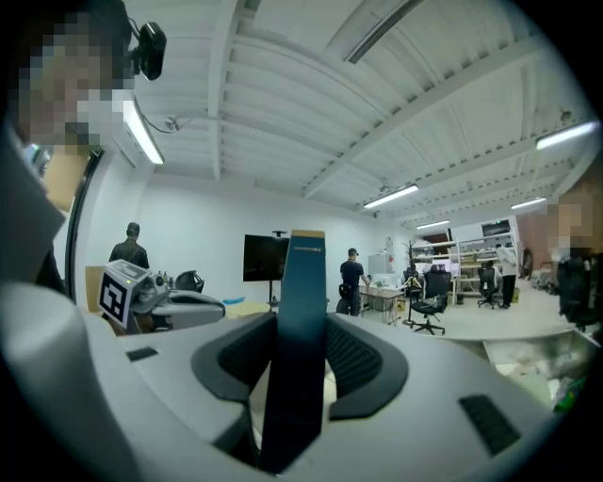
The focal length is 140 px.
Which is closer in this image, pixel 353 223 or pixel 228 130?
pixel 228 130

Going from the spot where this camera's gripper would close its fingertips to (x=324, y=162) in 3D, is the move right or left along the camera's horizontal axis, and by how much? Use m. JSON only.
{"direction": "right", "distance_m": 0.424}

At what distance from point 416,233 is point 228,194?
618.5 cm

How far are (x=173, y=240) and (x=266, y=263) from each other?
1667mm

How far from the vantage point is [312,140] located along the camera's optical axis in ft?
5.870

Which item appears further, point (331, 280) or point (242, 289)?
point (331, 280)

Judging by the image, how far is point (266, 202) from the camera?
107.93 inches

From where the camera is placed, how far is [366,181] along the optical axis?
2.683 metres

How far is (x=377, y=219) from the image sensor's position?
13.529 feet

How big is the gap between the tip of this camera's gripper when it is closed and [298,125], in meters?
2.098

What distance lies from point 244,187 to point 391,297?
10.862 feet

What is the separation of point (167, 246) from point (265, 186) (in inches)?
84.16

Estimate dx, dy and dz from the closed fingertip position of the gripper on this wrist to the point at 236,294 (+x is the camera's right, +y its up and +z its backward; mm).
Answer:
(-1111, -895, -2227)

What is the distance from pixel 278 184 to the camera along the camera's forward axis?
2.911 metres

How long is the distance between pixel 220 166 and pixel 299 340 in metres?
2.922

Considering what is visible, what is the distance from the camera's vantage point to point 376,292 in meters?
2.422

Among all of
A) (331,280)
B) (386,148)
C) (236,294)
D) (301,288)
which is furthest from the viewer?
(331,280)

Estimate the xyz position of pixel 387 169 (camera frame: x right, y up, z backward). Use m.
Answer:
(1.625, 1.318, -2.255)

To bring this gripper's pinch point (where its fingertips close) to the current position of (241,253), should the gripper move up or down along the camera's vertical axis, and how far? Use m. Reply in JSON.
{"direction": "down", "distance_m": 0.178}

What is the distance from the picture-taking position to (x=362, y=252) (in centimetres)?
368.3

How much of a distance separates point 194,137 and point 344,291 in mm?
3545

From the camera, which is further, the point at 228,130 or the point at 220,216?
the point at 220,216

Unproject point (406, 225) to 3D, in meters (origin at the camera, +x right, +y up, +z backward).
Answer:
(3.891, 0.562, -4.516)

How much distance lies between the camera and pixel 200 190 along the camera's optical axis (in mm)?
2237

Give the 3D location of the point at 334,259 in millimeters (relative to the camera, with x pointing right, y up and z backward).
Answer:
(815, -435, -3274)

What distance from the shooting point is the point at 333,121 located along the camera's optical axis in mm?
1455

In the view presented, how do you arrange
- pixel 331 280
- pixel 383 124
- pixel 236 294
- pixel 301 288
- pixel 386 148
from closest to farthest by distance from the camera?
pixel 301 288
pixel 383 124
pixel 386 148
pixel 236 294
pixel 331 280
